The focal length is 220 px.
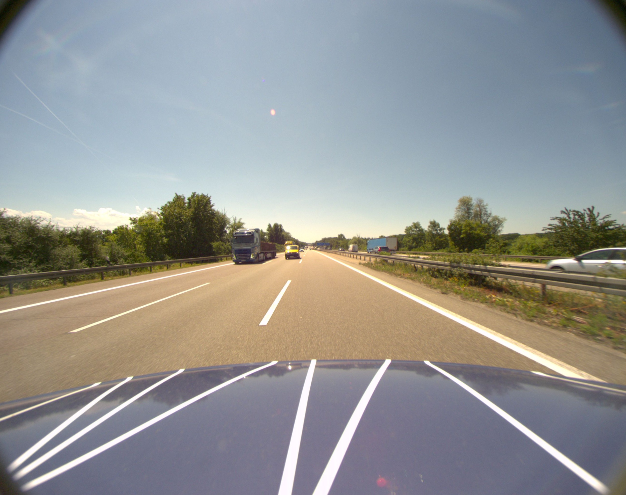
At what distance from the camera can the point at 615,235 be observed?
26038 millimetres

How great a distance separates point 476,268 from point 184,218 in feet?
101

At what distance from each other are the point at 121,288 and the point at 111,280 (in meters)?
5.20

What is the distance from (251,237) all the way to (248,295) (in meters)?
16.6

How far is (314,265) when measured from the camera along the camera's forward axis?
64.8 feet

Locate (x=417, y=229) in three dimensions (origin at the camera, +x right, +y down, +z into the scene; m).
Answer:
(30.75, -5.96, 65.70)

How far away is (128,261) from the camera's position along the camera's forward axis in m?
18.1

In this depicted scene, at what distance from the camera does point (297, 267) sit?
1800 centimetres

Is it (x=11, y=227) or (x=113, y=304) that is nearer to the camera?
(x=113, y=304)

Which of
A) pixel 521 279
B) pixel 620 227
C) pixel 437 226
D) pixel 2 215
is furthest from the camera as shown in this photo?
pixel 437 226

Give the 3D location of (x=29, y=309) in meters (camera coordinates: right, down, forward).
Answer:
(-9.10, 1.88, 7.02)

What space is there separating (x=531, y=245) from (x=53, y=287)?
48909mm

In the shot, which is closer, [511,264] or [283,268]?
[283,268]

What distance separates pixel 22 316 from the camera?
20.2 ft

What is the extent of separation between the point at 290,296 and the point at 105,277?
1527 cm

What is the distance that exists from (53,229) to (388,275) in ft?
67.3

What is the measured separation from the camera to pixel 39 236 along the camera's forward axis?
12820 mm

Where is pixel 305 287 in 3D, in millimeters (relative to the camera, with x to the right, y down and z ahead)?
(-350, 1550, 9242)

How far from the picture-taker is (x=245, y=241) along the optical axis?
2520 centimetres

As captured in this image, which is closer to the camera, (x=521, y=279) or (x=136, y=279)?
(x=521, y=279)

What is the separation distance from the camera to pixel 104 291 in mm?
9845

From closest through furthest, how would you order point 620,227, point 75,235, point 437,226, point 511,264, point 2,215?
point 2,215 → point 75,235 → point 511,264 → point 620,227 → point 437,226

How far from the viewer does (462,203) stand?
45193 millimetres
